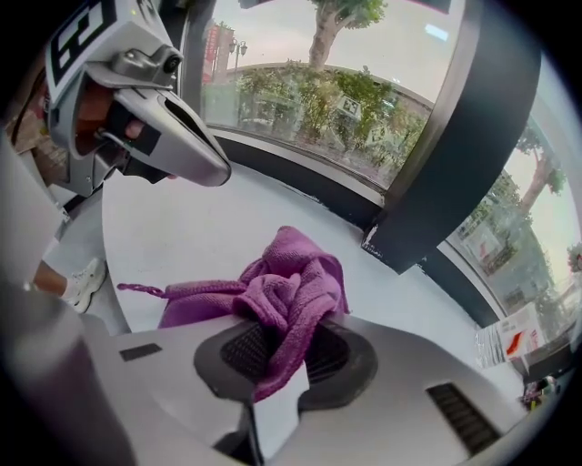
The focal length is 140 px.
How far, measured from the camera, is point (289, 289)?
91 mm

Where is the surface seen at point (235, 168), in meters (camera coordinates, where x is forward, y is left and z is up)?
(0.269, 0.120, 0.148)

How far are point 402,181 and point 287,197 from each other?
0.173m

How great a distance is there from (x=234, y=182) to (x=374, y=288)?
276 mm

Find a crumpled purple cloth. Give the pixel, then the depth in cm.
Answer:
[282, 289], 9.0 cm

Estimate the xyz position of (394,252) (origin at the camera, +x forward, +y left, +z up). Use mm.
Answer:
(154, -136, -21)

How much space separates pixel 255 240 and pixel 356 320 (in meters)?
0.129

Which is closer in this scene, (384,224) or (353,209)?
(384,224)

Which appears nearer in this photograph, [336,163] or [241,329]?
[241,329]

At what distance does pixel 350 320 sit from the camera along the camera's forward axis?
0.227 ft

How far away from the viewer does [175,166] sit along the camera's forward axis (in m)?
0.072

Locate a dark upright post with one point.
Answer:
(455,154)

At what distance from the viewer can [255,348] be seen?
2.62 inches

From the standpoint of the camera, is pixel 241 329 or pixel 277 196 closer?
pixel 241 329

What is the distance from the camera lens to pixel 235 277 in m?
0.127

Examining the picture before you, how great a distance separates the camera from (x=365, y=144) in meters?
0.211

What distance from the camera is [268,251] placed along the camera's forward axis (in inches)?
4.47

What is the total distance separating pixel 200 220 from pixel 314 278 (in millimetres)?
161

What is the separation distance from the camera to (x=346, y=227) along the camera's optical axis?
206mm
